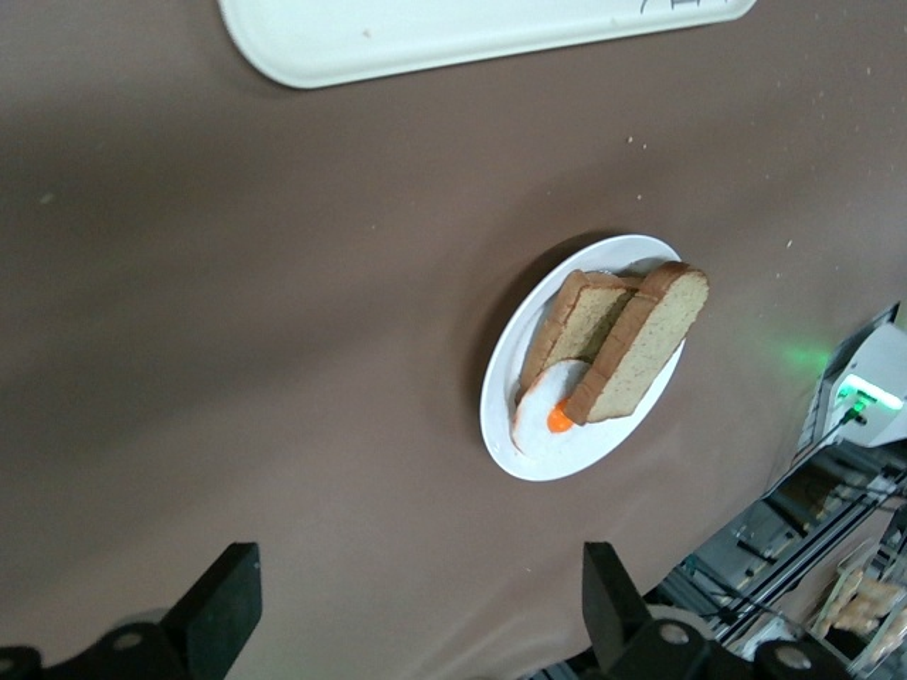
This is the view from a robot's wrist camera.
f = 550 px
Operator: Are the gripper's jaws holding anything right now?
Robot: No, the jaws are open with nothing between them.
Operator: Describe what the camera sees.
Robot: A white oval plate with slices of bread and a fried egg sits on a plain brown surface, with part of a white tray at the top edge. Two black gripper jaws reach in from the bottom. At the lower right, beyond the edge of the surface, there is a white device with a green light, along with cables and other equipment.
Operator: Please estimate the fingertips' distance from the fried egg at pixel x=546, y=408. Round it. Write numbers in words.
Robot: twenty-eight centimetres
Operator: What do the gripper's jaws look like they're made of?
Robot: They look like black plastic or dark-coated metal.
